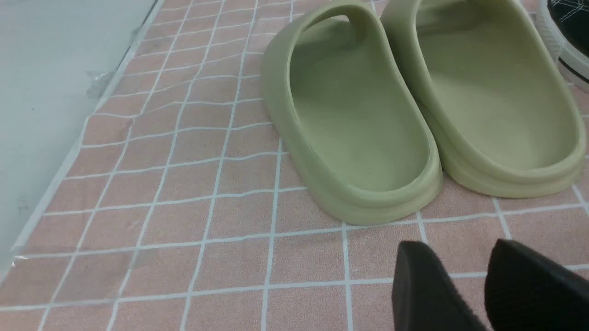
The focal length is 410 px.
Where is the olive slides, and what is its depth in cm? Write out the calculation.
Pixel: (359, 115)
Edges: (285, 145), (408, 90)
Span in pixels = sqrt((408 - 285)**2 + (145 - 90)**2) = 135 px
True span ~ 9.6 cm
Distance from the camera = focal length * true span / span in pixels = 410 * 9.6 / 135 = 29.2 cm
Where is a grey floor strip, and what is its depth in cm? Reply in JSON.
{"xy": [42, 92], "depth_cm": 51.6}
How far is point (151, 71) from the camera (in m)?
0.48
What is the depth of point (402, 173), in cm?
26.4
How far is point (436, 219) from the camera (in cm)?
26.1
